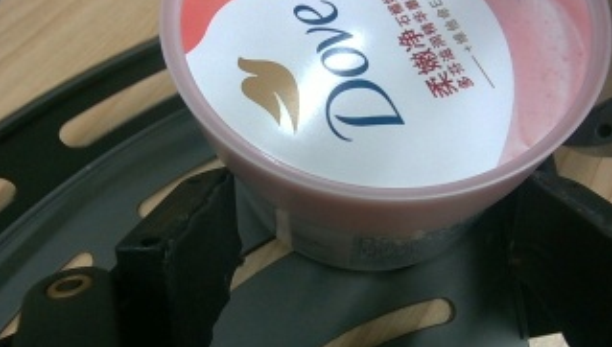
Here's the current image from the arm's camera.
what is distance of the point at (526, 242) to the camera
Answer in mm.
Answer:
approximately 87 mm
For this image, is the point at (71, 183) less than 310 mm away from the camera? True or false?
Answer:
true
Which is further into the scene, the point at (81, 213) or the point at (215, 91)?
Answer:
the point at (81, 213)
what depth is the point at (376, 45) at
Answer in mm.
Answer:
approximately 76 mm
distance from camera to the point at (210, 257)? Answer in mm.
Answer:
approximately 82 mm
